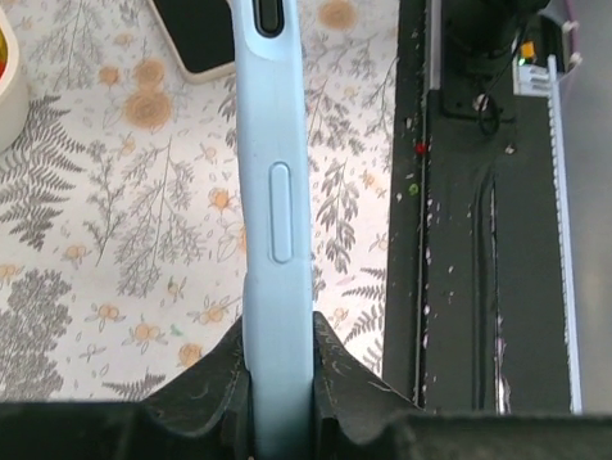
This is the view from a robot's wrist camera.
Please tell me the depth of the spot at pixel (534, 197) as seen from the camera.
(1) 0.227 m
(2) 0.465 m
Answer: (2) 0.465 m
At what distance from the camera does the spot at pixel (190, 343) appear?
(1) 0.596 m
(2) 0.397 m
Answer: (2) 0.397 m
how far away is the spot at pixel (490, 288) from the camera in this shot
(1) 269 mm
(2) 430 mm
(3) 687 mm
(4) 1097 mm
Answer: (2) 430 mm
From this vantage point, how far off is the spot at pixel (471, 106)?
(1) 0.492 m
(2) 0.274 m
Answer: (1) 0.492 m
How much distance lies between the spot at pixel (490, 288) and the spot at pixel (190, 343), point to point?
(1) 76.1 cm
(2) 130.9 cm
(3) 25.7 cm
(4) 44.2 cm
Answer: (3) 25.7 cm
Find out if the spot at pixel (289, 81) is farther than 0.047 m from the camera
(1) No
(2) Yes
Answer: (2) Yes
